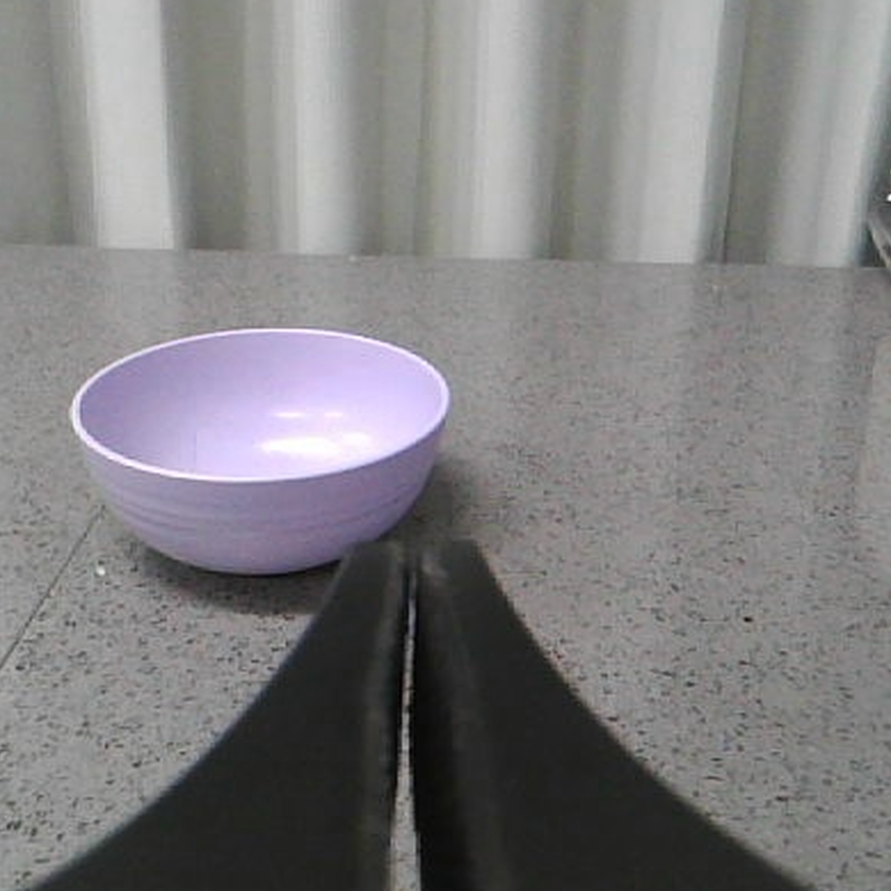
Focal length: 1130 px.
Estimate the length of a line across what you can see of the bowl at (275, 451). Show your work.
Physical size ~ 11.3 cm
Edge pixels: (85, 451), (435, 451)
Size in pixels = 435 - 85 = 350 px
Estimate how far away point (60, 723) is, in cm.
32.6
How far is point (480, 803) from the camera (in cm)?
7.1
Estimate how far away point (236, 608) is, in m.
0.378
